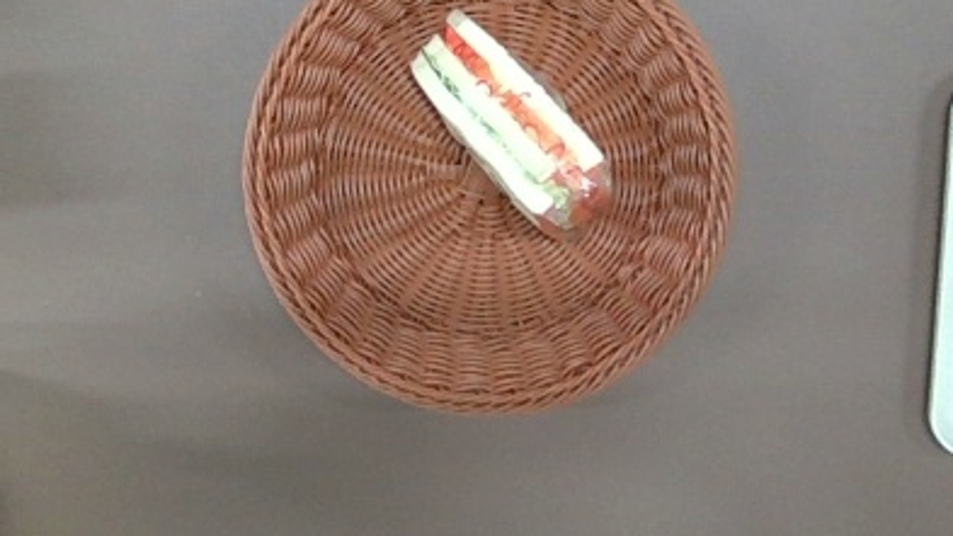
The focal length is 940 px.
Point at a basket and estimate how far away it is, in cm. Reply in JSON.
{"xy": [394, 251], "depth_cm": 61.1}
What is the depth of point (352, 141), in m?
0.60
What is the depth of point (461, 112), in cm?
52.7
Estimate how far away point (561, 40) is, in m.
0.58
